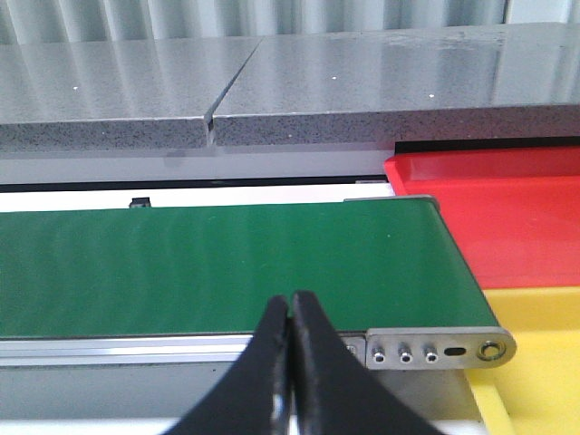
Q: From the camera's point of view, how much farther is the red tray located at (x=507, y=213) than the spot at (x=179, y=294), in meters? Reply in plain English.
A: By about 0.197 m.
